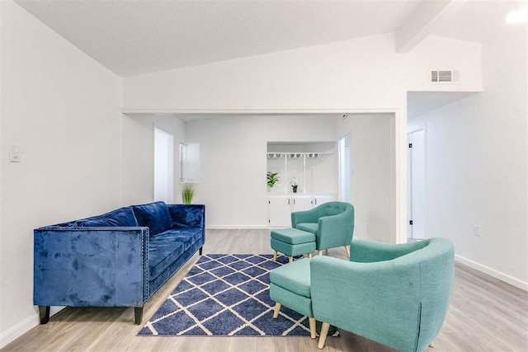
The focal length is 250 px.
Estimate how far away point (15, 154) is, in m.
1.848
